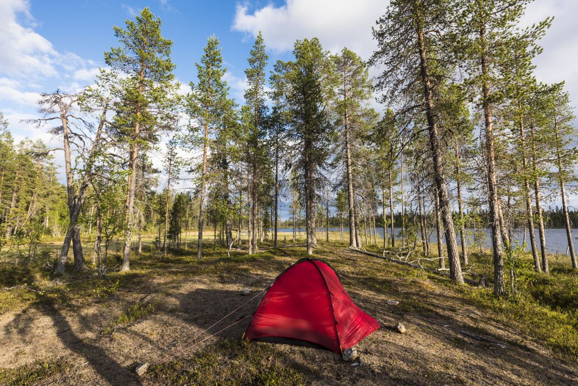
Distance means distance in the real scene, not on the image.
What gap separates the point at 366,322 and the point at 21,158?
41635 millimetres

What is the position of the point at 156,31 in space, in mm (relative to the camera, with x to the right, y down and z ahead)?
(-8687, -10579, 14539)

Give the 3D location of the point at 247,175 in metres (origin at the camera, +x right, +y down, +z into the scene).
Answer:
(-3.99, -1.68, 21.27)

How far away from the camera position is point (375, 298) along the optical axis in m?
9.46

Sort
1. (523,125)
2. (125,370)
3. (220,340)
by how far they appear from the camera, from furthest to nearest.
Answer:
1. (523,125)
2. (220,340)
3. (125,370)

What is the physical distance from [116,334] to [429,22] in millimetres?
17306

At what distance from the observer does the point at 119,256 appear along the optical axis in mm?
21484

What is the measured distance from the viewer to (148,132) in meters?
15.0

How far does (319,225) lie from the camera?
49469 millimetres

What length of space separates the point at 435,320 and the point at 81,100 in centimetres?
2158

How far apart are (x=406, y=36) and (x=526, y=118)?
8.34 meters

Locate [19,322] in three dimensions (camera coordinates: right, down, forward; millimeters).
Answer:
(-9250, 4431, 7609)

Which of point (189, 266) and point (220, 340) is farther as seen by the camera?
point (189, 266)

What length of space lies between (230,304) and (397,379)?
637cm

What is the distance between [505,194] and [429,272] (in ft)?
20.0

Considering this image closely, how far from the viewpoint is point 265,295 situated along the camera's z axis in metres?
6.87

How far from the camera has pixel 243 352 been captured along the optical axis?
587 cm

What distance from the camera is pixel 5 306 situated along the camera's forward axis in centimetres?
877

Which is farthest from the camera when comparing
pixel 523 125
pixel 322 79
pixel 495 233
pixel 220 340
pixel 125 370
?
pixel 322 79

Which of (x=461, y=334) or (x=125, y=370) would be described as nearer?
(x=125, y=370)

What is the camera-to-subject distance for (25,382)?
4879mm

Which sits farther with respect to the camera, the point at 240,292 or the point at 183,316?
the point at 240,292

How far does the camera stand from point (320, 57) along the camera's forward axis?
19.6 metres
